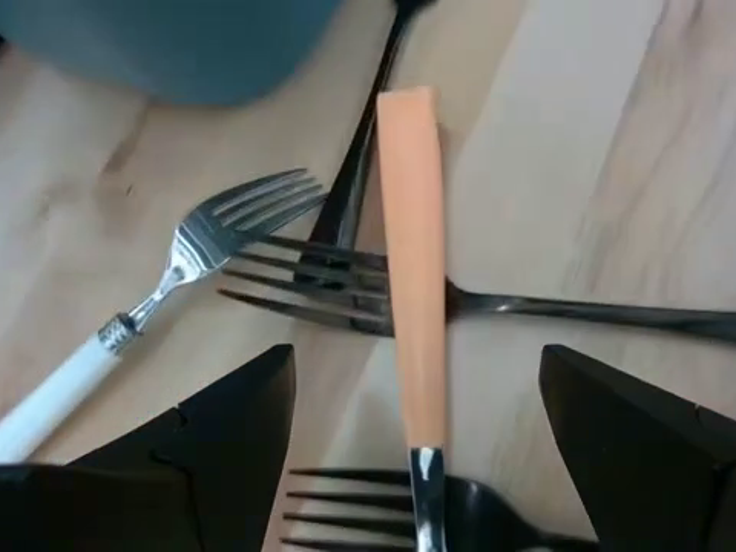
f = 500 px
> Report the depth value at the surface at (301, 347). In meters, please.
approximately 0.151 meters
> Need depth of the orange-handled fork at pixel (411, 276) from the camera. In meters, please.
approximately 0.145 meters
> Does the surface at (151, 89) fall at a range of less than 0.09 meters from the camera?
no
> Is distance camera to the surface at (453, 83) smaller than 0.3 meters?
yes
> Distance from camera: which is greater, the surface at (227, 109) or the surface at (609, 486)?
the surface at (227, 109)
> Tell me the distance from the viewpoint to the surface at (13, 279). In meters, please.
approximately 0.185 meters
